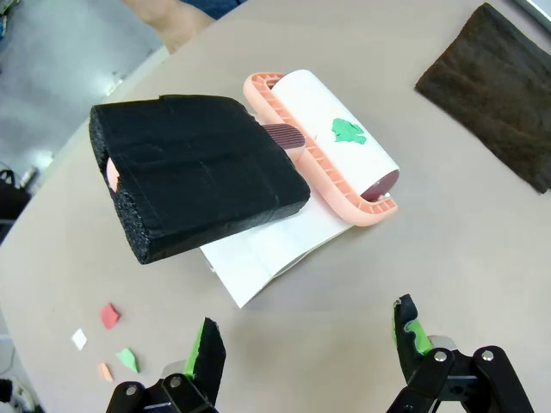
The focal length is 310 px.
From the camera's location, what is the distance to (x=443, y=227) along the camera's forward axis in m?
0.243

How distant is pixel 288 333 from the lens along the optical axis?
231mm

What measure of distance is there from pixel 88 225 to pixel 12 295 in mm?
128

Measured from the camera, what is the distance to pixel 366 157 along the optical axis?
0.188 meters

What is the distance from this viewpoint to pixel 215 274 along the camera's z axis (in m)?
0.240

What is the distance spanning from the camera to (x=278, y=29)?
0.961ft

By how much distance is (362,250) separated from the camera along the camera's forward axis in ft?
0.795

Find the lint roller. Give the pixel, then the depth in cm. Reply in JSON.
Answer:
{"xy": [331, 146], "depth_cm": 19.5}

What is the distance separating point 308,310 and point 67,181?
0.842 ft

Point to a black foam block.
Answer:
(199, 172)

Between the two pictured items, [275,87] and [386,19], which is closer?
[275,87]

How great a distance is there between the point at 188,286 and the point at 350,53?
10.62 inches

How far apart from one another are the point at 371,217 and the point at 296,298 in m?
0.093

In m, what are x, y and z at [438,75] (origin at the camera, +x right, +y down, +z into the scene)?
(0.169, -0.137, 0.258)

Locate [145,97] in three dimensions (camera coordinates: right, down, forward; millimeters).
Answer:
(-123, -115, 281)

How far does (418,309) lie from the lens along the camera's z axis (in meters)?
0.230

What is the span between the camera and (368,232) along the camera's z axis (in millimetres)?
245
